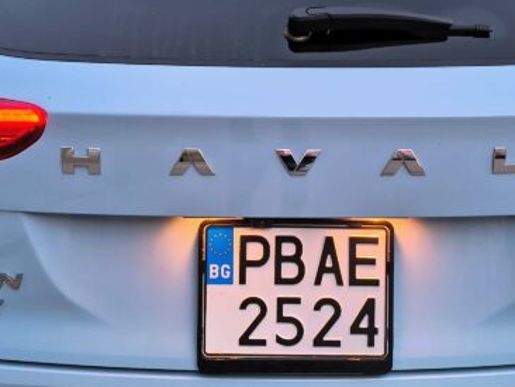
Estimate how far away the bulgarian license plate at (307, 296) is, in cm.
146.0
